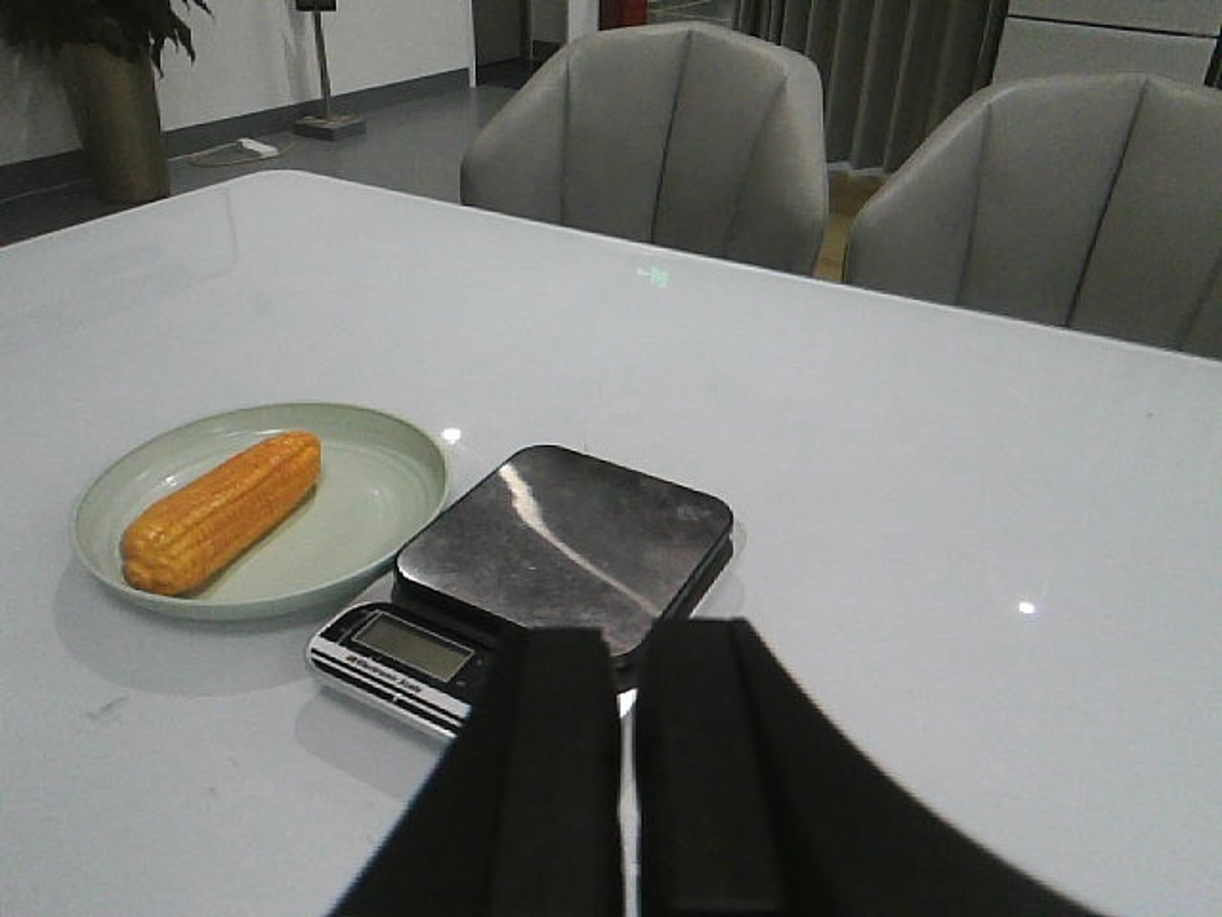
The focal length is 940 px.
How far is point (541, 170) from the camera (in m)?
1.25
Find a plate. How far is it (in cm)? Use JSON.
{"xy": [384, 482], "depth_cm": 57.0}
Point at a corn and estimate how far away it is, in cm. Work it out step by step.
Location: (193, 533)
Edges: (126, 579), (320, 449)
Size in the image = √((320 − 126)² + (579 − 449)²) = 234 px
True size ≈ 12.4 cm
Depth = focal length × true size / size in the image = 940 × 12.4 / 234 = 49.8 cm
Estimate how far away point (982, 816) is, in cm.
38.8
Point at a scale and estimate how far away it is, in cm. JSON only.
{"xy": [566, 539], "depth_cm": 47.6}
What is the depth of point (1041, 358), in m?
0.77
